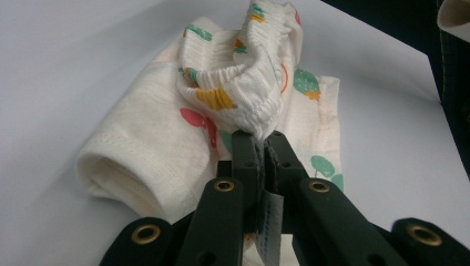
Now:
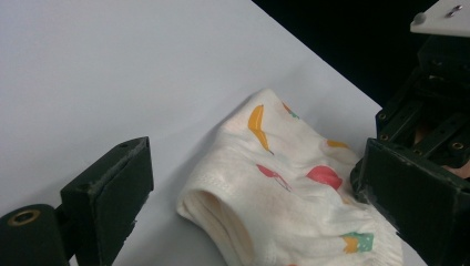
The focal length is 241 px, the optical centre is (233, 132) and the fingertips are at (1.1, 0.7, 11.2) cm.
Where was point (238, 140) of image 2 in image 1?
[158, 77]
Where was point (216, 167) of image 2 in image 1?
[117, 121]
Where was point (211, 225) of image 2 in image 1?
[136, 197]
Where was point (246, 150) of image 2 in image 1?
[166, 89]
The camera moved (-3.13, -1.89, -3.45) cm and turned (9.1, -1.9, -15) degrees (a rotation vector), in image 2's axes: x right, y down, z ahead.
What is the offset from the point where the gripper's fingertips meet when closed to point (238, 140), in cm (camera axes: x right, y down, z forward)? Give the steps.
Same point in image 1: (158, 77)
Lens distortion: small
With the camera's turn undone = (158, 77) rotated by (-9.1, 1.9, 15) degrees = (180, 100)
Parallax in x = 180 - 238 = -58 px
Pixels from centre = 180 - 233 = -53 px
Depth = (focal length * move right - pixels from centre * move ahead) / parallax = (241 * (-3.13) - (-53) * (-3.45)) / (-58) = (-754.33 - 182.85) / (-58) = -937.18 / (-58) = 16.2 cm
Right of the camera = (x - centre x) * depth / focal length = (238 - 233) * 16.2 / 241 = 0.3 cm
Down from the camera = (y - centre y) * depth / focal length = (140 - 132) * 16.2 / 241 = 0.5 cm
Offset = (right, down, depth) - fingertips = (0.3, 0.5, 16.2) - (1.1, 0.7, 11.2) = (-0.8, -0.2, 5.0) cm
Between the fingers? no
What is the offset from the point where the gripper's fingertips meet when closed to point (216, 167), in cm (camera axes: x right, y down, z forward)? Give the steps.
Same point in image 1: (117, 121)
Lens distortion: small
With the camera's turn undone = (117, 121) rotated by (-9.1, 1.9, 15) degrees = (129, 131)
Parallax in x = 129 - 216 = -87 px
Pixels from centre = 129 - 233 = -104 px
Depth = (focal length * move right - pixels from centre * move ahead) / parallax = (241 * (-3.13) - (-104) * (-3.45)) / (-87) = (-754.33 - 358.8) / (-87) = -1113.13 / (-87) = 12.8 cm
Right of the camera = (x - centre x) * depth / focal length = (216 - 233) * 12.8 / 241 = -0.9 cm
Down from the camera = (y - centre y) * depth / focal length = (167 - 132) * 12.8 / 241 = 1.9 cm
Offset = (right, down, depth) - fingertips = (-0.9, 1.9, 12.8) - (1.1, 0.7, 11.2) = (-2.0, 1.2, 1.6) cm
Between the fingers? maybe
